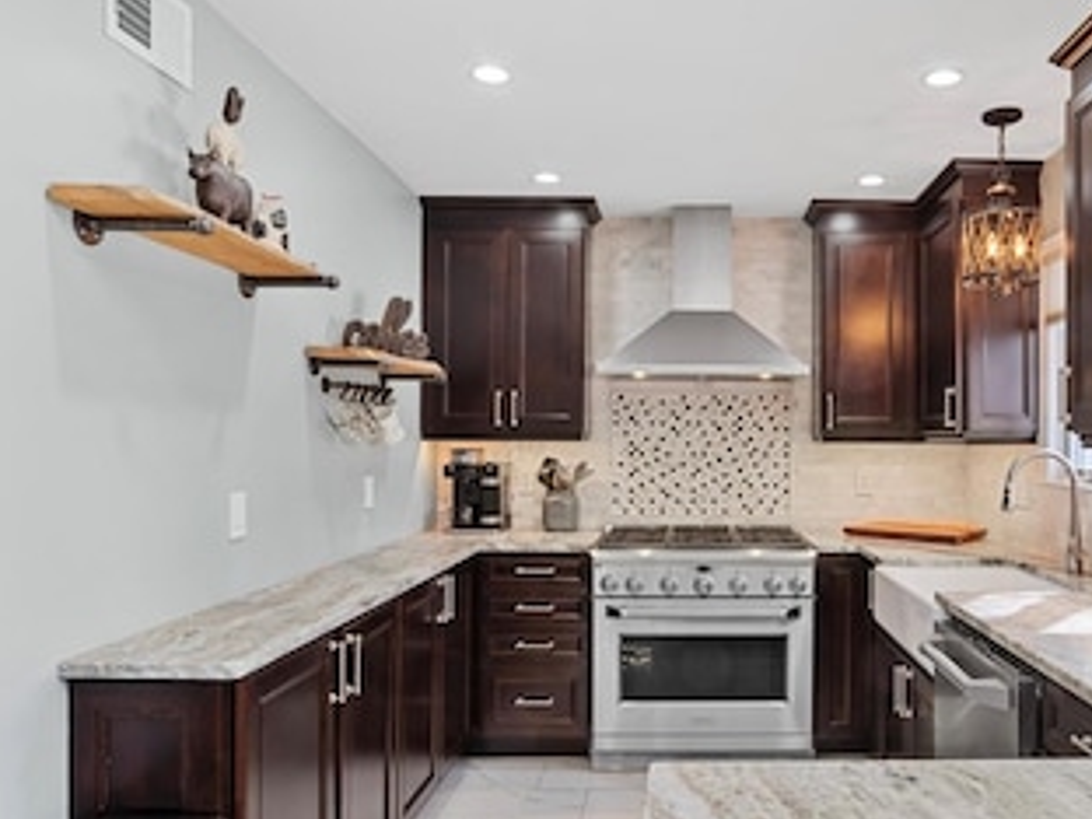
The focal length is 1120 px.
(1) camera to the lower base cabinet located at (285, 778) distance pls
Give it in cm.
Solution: ~212.1 centimeters
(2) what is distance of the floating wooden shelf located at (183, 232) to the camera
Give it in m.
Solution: ~2.031 meters
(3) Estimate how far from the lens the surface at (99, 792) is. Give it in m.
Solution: ~1.907 meters
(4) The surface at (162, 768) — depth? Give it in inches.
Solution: ~75.8 inches
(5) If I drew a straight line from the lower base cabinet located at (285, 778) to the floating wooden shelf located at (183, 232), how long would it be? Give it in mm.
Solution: ~1026 millimeters
